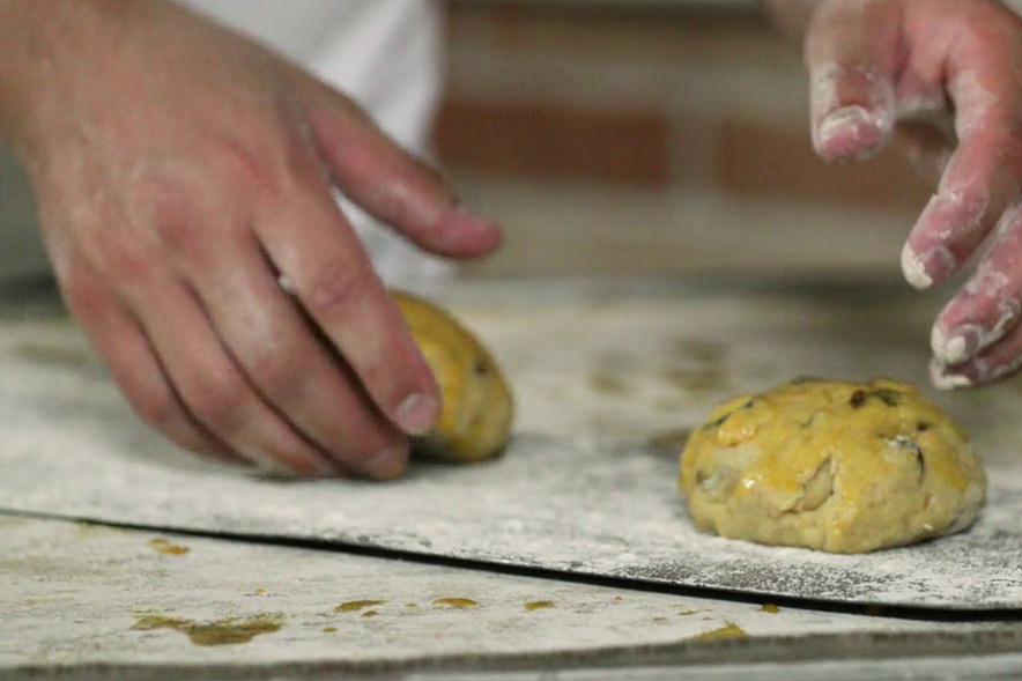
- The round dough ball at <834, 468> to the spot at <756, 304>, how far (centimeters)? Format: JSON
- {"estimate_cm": 34.5}
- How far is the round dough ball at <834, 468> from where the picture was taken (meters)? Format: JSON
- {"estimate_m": 0.734}
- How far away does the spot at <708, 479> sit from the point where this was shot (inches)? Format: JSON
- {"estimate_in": 29.3}
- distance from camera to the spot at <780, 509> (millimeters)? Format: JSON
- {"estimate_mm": 729}
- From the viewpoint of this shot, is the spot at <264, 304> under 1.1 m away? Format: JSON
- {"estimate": true}
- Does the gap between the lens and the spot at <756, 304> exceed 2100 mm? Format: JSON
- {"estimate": false}
